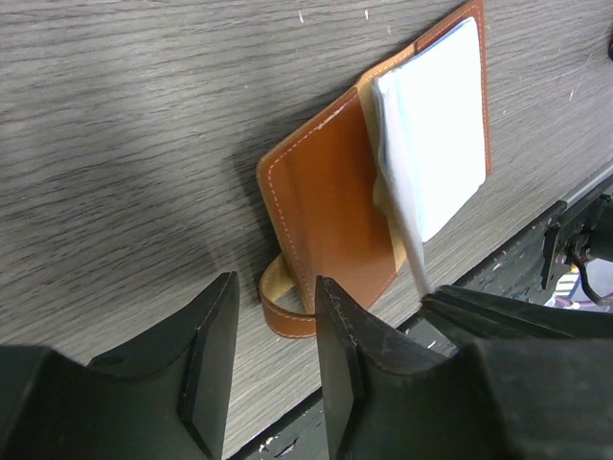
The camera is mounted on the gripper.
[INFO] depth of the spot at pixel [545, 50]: 0.28 metres
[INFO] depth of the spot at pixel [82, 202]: 0.11 metres
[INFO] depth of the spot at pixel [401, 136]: 0.19 metres
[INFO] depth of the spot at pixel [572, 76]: 0.33 metres
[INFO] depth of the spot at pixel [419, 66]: 0.18 metres
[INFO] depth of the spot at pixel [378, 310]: 0.24 metres
